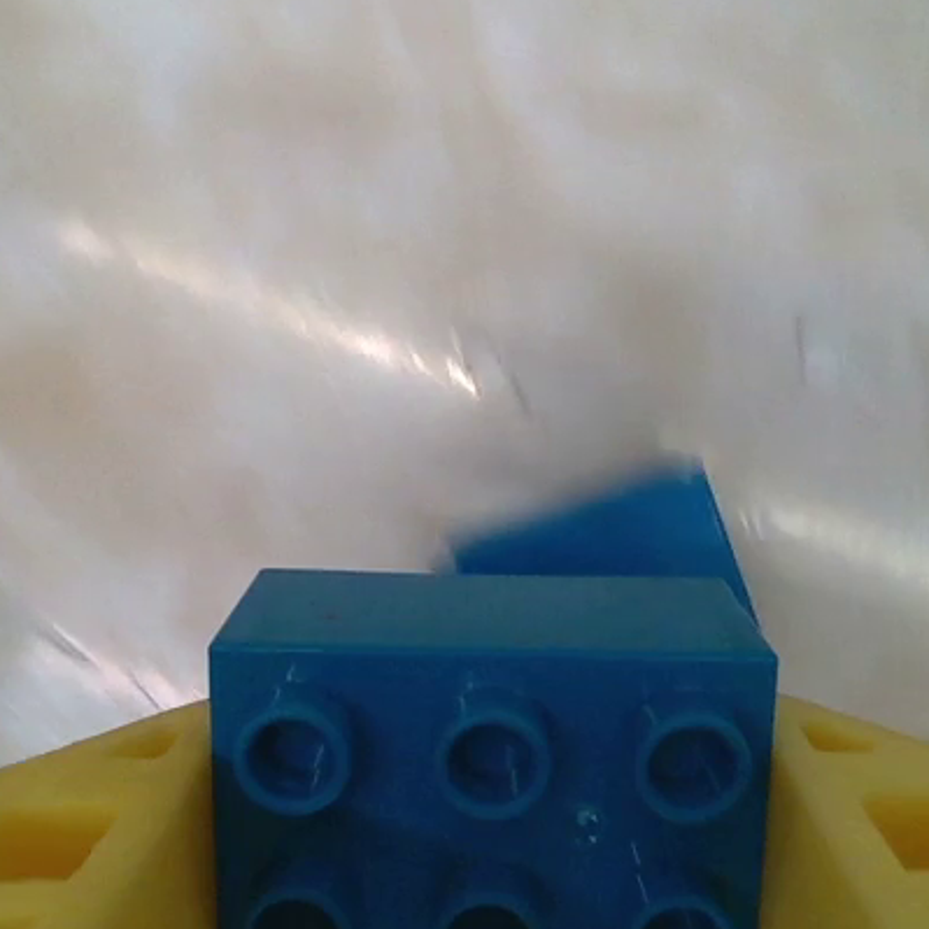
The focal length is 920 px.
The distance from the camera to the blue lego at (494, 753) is 3in.
